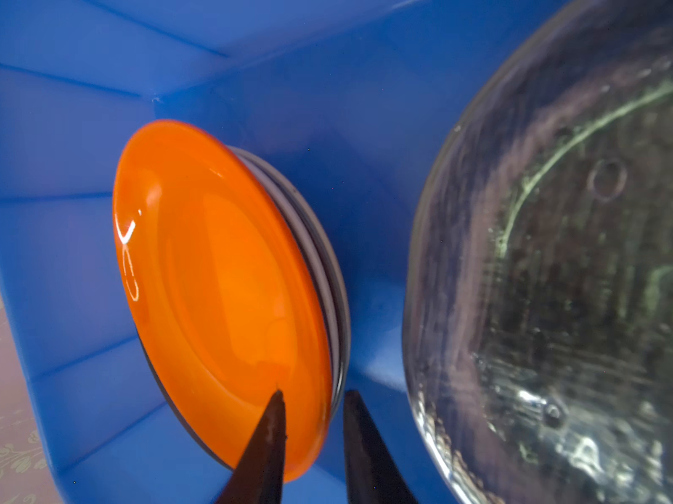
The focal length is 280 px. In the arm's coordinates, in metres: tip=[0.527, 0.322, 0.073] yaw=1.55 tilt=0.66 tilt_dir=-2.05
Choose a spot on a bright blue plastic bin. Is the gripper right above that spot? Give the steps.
Bright blue plastic bin: pixel (337, 86)
Spot straight below the gripper: (322, 397)
Offset right in the image: about -0.017 m (measured parallel to the ground, though from here the point appears right of the landing spot)
Offset up in the image: about 0.107 m
Image right, in the arm's axes = (cos(yaw), sin(yaw)) = (cos(1.55), sin(1.55)) = (0.021, 1.000)
Image up, in the arm's axes = (-sin(yaw), cos(yaw)) = (-1.000, 0.021)
Move = offset right * image right + offset up * image up = -0.017 * (0.021, 1.000) + 0.107 * (-1.000, 0.021) = (-0.107, -0.015) m
Target = tip + move = (0.527, 0.322) + (-0.107, -0.015) = (0.420, 0.307) m
Length of the move = sqrt((-0.107)^2 + (-0.015)^2) = 0.108 m
Lined up (within 0.02 m)? 0.108 >= 0.02, so no
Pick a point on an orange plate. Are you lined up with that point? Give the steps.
Orange plate: pixel (216, 279)
Spot straight below the gripper: (322, 397)
Offset right in the image: about -0.080 m
Offset up in the image: about 0.022 m
Image right, in the arm's axes = (cos(yaw), sin(yaw)) = (cos(1.55), sin(1.55)) = (0.021, 1.000)
Image up, in the arm's axes = (-sin(yaw), cos(yaw)) = (-1.000, 0.021)
Move = offset right * image right + offset up * image up = -0.080 * (0.021, 1.000) + 0.022 * (-1.000, 0.021) = (-0.024, -0.080) m
Target = tip + move = (0.527, 0.322) + (-0.024, -0.080) = (0.503, 0.242) m
Length of the move = sqrt((-0.024)^2 + (-0.080)^2) = 0.084 m
Lined up (within 0.02 m)? 0.084 >= 0.02, so no
